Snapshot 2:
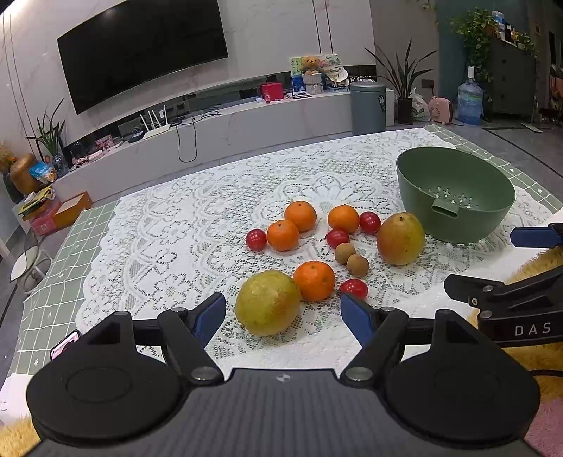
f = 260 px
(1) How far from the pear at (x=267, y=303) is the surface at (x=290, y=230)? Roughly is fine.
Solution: 136 millimeters
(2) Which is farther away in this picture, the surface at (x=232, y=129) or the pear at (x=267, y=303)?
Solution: The surface at (x=232, y=129)
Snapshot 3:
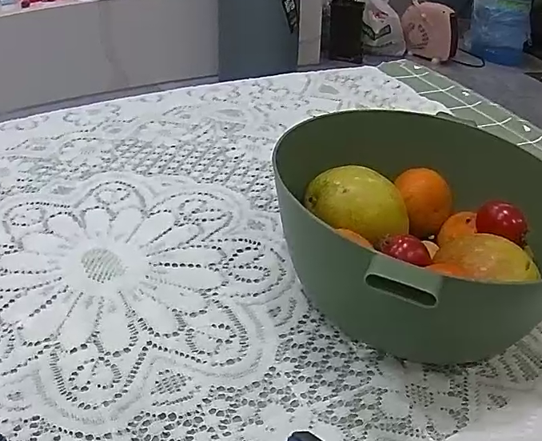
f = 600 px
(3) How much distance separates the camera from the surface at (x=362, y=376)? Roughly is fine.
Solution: 316 millimeters
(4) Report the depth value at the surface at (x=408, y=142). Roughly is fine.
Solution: 427 millimeters
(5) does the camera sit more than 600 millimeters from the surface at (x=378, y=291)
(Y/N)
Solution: N
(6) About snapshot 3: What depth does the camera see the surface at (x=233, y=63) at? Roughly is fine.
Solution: 1822 millimeters
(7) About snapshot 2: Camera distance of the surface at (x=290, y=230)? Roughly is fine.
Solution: 354 millimeters
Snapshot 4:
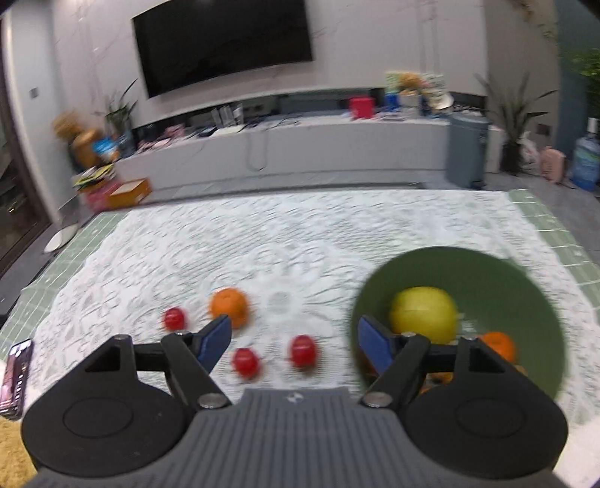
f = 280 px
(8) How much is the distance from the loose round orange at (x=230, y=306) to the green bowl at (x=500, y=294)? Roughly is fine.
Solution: 289 millimeters
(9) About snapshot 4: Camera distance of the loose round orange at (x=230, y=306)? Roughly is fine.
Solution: 299 millimeters
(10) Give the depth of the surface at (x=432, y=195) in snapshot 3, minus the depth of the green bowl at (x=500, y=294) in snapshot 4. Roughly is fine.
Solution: 173 millimeters
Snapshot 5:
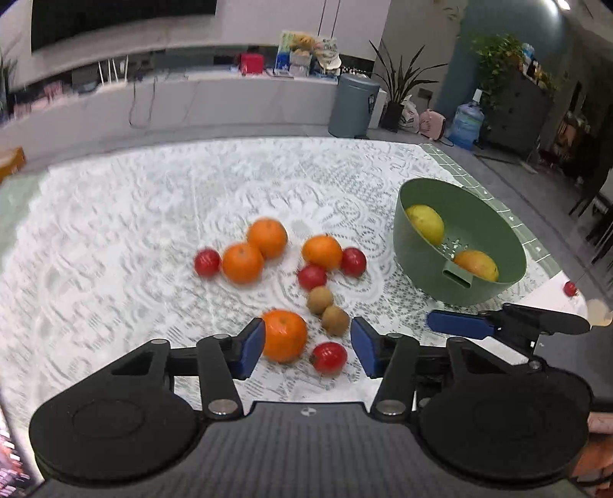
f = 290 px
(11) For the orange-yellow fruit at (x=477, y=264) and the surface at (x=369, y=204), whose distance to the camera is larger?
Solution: The surface at (x=369, y=204)
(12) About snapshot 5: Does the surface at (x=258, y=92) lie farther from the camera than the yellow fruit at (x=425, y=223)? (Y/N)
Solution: Y
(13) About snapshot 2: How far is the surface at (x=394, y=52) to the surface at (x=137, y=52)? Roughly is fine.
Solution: 2045 millimeters
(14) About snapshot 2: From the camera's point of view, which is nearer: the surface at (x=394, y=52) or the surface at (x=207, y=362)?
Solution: The surface at (x=207, y=362)
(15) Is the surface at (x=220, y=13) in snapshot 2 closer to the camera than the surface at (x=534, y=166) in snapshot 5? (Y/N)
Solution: Y
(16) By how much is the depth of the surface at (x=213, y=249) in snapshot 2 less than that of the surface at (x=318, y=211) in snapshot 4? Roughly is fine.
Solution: 109 millimeters
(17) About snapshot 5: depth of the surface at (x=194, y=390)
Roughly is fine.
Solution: 213 millimeters
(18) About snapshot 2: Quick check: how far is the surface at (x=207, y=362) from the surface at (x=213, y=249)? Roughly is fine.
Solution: 341 millimeters
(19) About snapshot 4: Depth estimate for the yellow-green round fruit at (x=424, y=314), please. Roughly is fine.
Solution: 224 millimeters
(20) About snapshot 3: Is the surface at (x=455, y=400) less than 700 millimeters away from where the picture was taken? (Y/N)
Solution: Y
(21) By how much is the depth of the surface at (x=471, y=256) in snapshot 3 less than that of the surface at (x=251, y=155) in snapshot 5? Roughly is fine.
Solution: 176 millimeters
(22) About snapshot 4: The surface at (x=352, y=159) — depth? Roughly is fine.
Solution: 1637 millimeters
